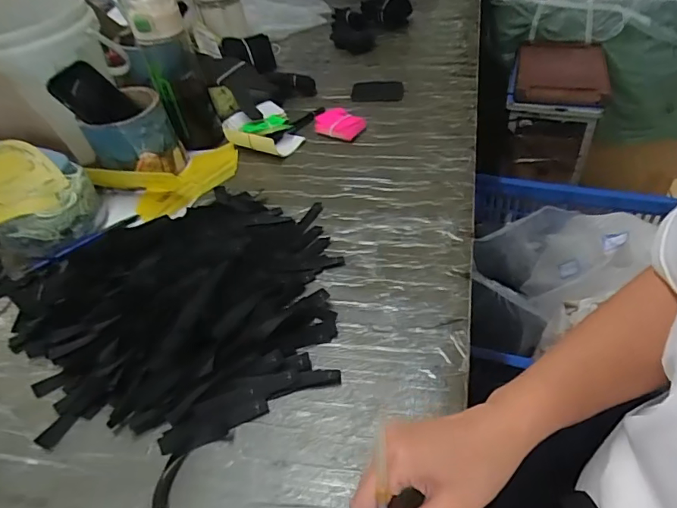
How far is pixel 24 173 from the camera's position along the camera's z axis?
592 mm

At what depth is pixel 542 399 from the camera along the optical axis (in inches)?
12.32

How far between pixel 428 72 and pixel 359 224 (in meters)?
0.432

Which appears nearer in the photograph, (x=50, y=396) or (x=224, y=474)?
(x=224, y=474)

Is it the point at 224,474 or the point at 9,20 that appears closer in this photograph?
the point at 224,474

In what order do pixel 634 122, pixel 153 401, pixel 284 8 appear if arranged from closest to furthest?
pixel 153 401 < pixel 284 8 < pixel 634 122

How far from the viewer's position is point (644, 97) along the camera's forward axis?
1.353 metres

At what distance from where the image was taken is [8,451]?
1.437 feet

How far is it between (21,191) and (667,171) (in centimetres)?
178.9

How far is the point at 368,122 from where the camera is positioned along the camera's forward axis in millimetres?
742

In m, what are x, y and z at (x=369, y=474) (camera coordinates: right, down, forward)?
(0.020, 0.138, 0.300)

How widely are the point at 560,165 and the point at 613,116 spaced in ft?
0.924

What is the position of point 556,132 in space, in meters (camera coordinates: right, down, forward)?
(0.568, -0.317, 1.205)

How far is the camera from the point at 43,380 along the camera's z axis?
1.589 feet

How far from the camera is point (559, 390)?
1.037 feet

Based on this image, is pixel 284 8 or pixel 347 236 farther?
pixel 284 8

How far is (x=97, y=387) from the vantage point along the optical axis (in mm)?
455

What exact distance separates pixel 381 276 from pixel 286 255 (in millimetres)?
113

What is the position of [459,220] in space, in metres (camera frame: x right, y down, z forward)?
(0.146, -0.041, 0.567)

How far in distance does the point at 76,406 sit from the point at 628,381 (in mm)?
460

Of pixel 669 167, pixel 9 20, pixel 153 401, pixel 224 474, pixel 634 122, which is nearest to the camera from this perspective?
pixel 224 474

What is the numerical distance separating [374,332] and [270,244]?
0.171 m

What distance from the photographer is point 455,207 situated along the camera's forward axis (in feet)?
1.923
